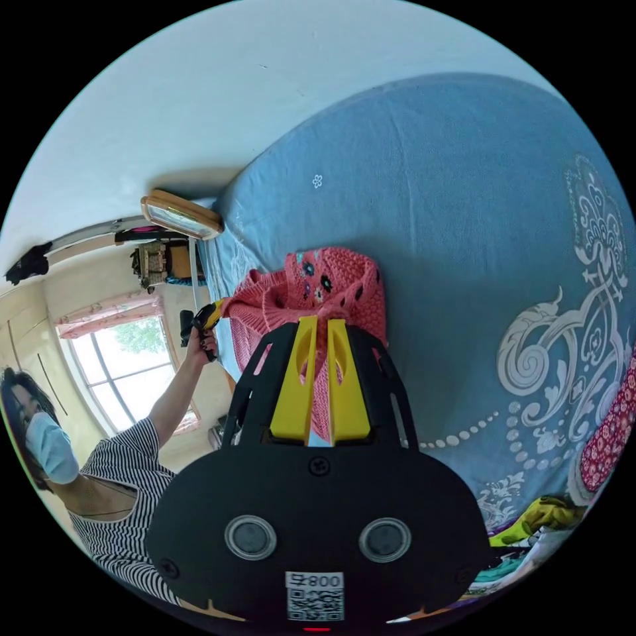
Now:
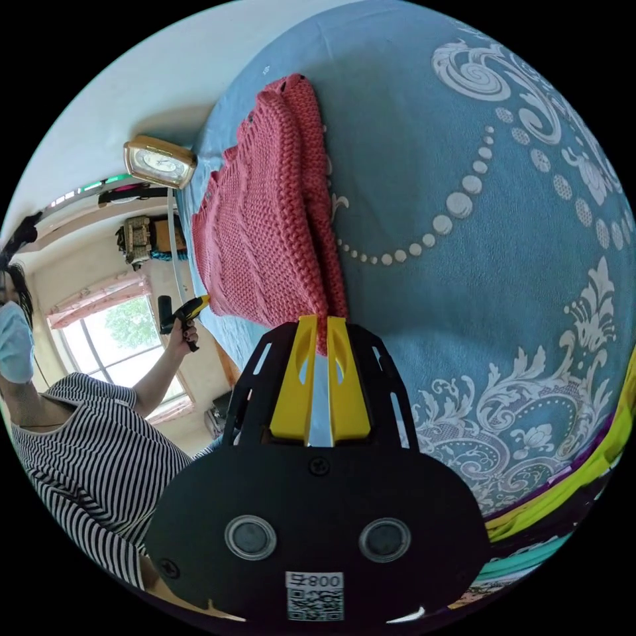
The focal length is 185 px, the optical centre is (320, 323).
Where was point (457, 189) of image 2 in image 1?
[455, 434]
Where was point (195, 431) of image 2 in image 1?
[198, 446]
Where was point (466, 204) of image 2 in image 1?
[456, 441]
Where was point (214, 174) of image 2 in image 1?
[253, 274]
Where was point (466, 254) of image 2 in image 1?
[446, 457]
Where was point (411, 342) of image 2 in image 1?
hidden
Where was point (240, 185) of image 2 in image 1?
hidden
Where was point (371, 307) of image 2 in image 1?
hidden
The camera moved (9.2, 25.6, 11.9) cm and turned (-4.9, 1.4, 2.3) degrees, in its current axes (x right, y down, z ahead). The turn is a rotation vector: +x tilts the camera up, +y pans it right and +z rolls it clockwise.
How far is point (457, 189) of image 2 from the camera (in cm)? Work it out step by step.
Match in image 1: (455, 434)
Lens distortion: too large to triangulate
Depth by eye: about 10.5 cm
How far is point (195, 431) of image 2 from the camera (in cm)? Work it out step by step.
Match in image 1: (198, 446)
Lens distortion: too large to triangulate
Depth by eye: about 380.1 cm
